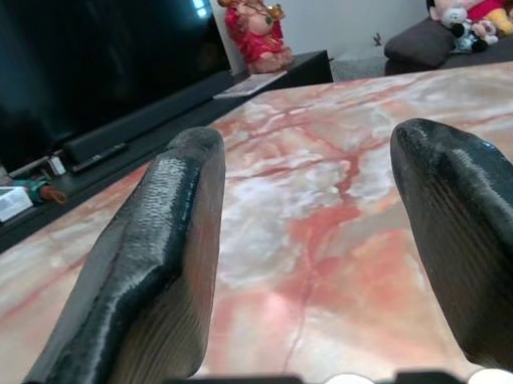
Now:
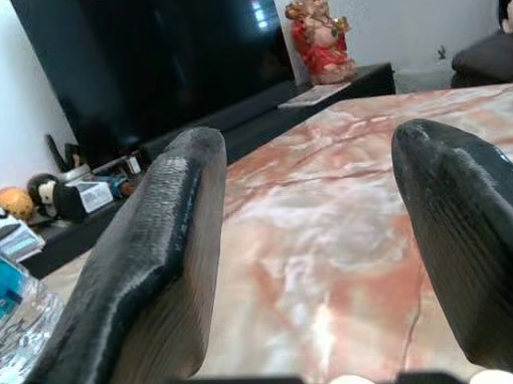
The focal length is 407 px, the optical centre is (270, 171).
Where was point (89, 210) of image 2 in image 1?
[3, 219]
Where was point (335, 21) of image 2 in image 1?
[269, 8]
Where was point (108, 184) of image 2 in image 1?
[25, 188]
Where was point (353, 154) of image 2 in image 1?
[266, 150]
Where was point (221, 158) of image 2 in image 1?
on the gripper
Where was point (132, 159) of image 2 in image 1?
[54, 159]
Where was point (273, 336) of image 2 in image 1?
hidden
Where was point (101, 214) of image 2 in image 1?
[18, 222]
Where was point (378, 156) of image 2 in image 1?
[288, 151]
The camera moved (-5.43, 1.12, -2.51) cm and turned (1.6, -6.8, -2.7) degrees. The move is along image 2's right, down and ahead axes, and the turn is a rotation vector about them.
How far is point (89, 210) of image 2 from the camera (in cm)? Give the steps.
Same point in image 1: (3, 219)
Lens distortion: small
Corrected for the turn = (3, 219) rotated by (-1.6, 6.8, 2.7) degrees = (65, 216)
Shift in x = 65 - 89 = -24 px
Pixels from centre = 65 - 270 = -205 px
Depth = (focal length × move right - pixels from centre × move ahead) / shift = (407 × (-5.43) - (-205) × (-2.51)) / (-24) = (-2210.01 - 514.55) / (-24) = -2724.56 / (-24) = 113.5 cm
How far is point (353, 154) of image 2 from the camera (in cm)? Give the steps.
Same point in image 1: (266, 150)
Lens distortion: small
Corrected for the turn = (266, 150) rotated by (-1.6, 6.8, 2.7) degrees = (315, 162)
Shift in x = 315 - 353 = -38 px
Pixels from centre = 315 - 270 = 45 px
Depth = (focal length × move right - pixels from centre × move ahead) / shift = (407 × (-5.43) - 45 × (-2.51)) / (-38) = (-2210.01 - (-112.95)) / (-38) = -2097.06 / (-38) = 55.2 cm
